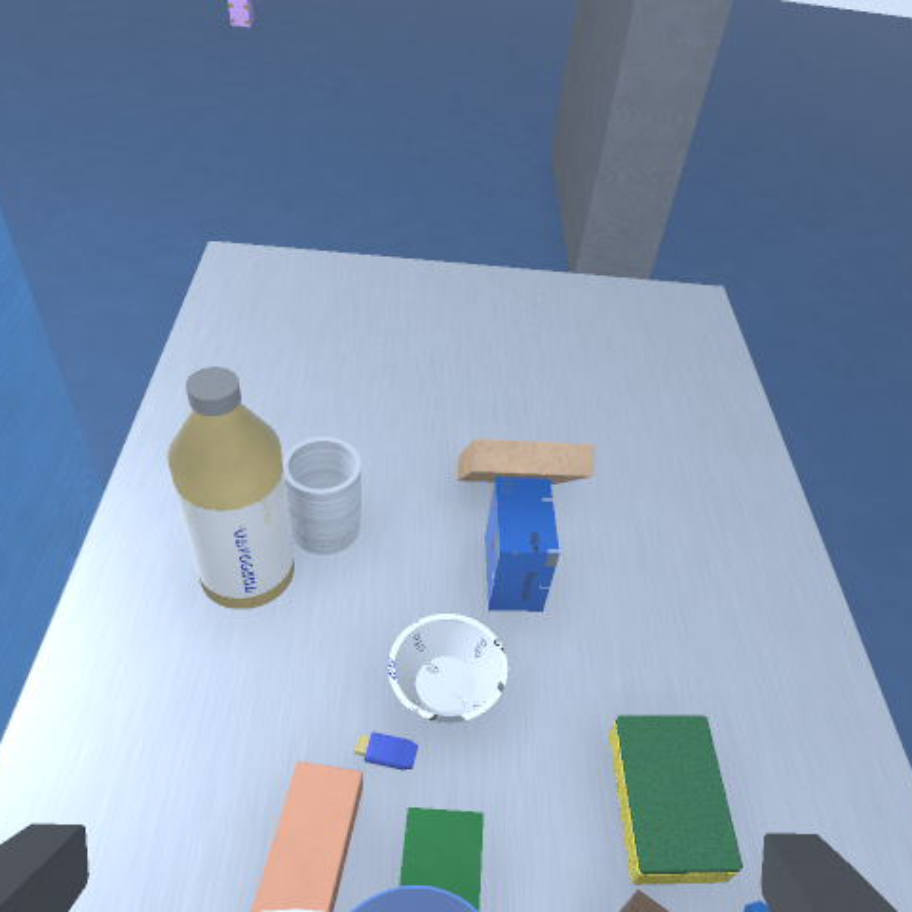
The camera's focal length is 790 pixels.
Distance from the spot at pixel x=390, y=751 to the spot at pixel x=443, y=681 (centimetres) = 6
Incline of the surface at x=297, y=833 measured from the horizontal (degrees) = 0
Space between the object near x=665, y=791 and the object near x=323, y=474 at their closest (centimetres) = 25
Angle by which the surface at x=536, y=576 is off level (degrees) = 90
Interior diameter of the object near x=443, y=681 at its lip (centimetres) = 7
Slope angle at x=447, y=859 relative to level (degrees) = 0
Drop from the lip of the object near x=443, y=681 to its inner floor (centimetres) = 3
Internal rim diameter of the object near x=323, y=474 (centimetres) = 5
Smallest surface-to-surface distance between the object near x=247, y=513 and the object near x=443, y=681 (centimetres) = 10
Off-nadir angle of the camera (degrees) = 44
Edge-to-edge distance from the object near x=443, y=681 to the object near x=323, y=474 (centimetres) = 10
